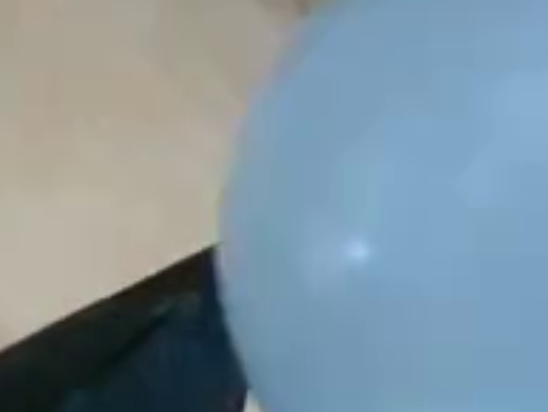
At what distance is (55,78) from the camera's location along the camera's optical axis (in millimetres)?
254

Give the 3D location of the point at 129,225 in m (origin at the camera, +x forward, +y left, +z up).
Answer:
(0.272, 0.037, -0.005)

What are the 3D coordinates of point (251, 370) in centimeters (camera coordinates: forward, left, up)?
(9.1, 0.2, -1.5)

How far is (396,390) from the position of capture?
0.262 feet

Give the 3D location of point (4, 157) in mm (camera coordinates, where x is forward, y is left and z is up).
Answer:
(271, 69, 14)

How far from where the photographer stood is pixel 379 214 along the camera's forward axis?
79 mm

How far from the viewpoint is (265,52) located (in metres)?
0.234

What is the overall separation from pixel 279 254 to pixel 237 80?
16.0 cm

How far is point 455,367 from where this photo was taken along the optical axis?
0.078m

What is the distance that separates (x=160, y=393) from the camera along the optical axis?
8.9 centimetres

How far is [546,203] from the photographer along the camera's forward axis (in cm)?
7.4

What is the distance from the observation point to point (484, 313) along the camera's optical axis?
7.7cm

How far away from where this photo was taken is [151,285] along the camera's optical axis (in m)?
0.098
